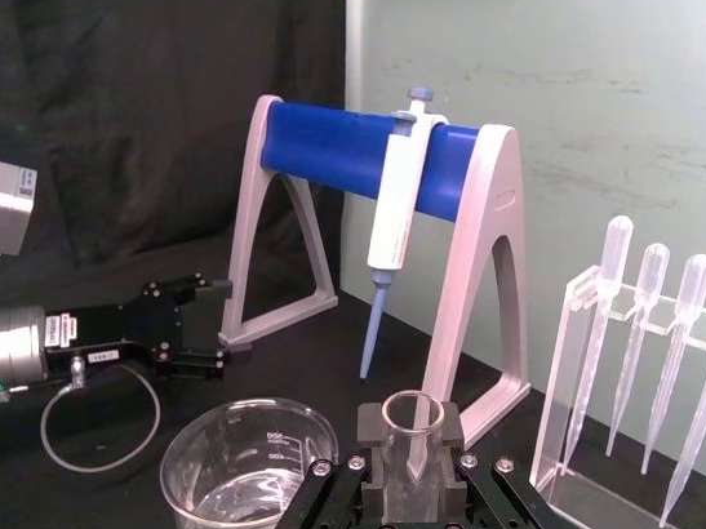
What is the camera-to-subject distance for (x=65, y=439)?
45.6 cm

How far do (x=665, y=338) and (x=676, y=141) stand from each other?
0.890 ft

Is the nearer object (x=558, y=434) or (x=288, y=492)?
(x=288, y=492)

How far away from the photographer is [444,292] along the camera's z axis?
0.38m

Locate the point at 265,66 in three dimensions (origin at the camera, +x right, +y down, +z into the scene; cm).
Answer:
(-14.8, -33.6, 85.6)

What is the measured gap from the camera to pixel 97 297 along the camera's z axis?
71.0 cm

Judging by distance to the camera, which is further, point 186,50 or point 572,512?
point 186,50

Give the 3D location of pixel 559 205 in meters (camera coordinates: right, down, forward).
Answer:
(0.312, -0.089, 0.755)

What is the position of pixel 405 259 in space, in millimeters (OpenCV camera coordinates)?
(108, -9, 1034)

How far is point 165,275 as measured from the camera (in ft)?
2.55

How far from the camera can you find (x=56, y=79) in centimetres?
69.3

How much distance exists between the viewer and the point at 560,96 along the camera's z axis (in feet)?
2.33

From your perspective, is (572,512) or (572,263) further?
(572,263)

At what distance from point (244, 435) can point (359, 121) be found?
0.27m

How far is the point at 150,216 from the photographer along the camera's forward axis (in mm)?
839

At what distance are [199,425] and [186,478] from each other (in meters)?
0.03

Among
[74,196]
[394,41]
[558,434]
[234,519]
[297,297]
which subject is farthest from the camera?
[394,41]

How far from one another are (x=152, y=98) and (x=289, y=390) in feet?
1.68

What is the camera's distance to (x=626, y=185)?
676mm

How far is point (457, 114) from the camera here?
0.85 metres

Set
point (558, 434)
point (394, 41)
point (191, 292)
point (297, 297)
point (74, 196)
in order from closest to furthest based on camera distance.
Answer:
point (558, 434)
point (191, 292)
point (297, 297)
point (74, 196)
point (394, 41)

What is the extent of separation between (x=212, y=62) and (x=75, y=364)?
579 mm

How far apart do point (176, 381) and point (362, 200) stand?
637 mm
